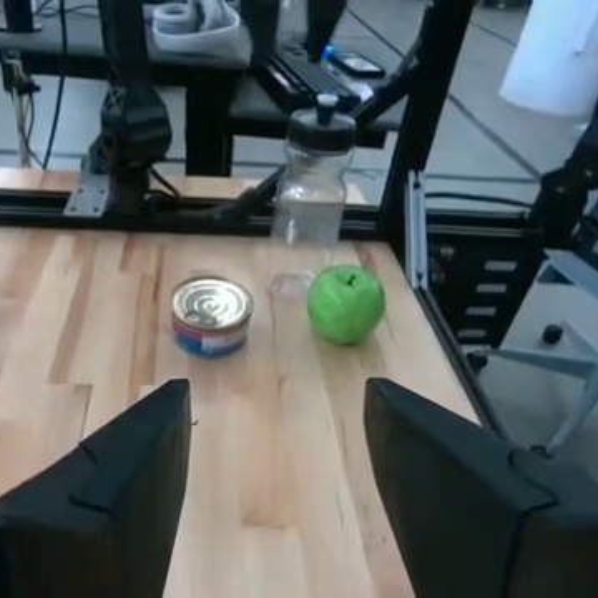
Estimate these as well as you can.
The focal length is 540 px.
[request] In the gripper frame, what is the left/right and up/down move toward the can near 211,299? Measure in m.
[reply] left: 0.033 m, then down: 0.129 m
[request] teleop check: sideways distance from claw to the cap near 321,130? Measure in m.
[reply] right: 0.073 m
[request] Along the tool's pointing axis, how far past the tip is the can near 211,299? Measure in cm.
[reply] 42.4 cm
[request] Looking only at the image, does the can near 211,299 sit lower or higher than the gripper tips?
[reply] higher
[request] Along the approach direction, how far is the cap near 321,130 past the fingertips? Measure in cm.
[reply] 44.1 cm
